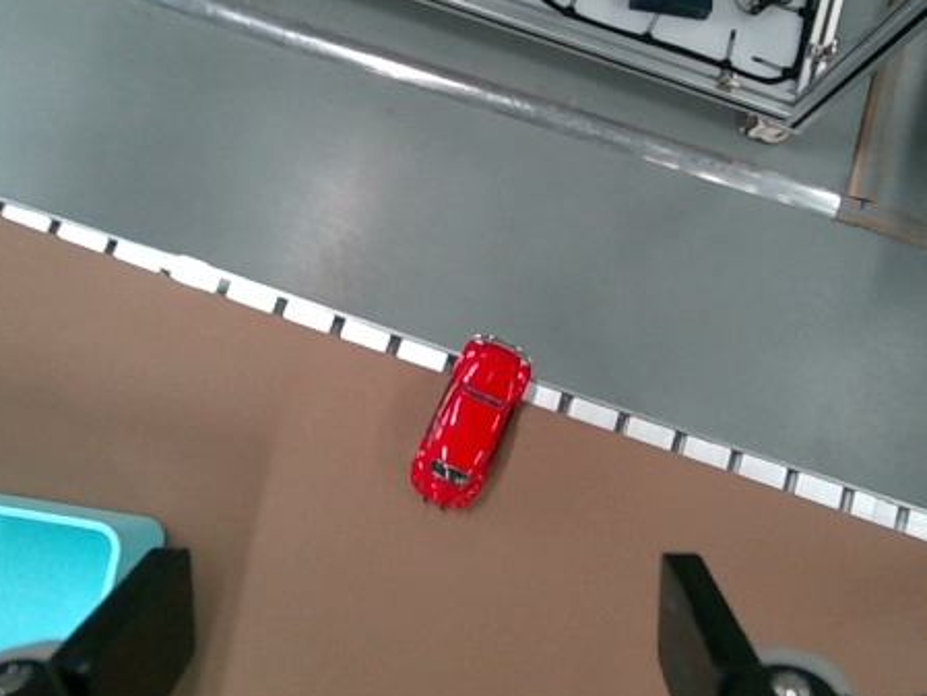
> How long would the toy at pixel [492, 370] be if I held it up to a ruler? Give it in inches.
around 4.3 inches
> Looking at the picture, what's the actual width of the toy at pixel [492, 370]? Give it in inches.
around 1.6 inches
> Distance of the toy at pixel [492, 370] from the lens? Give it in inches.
around 19.8 inches
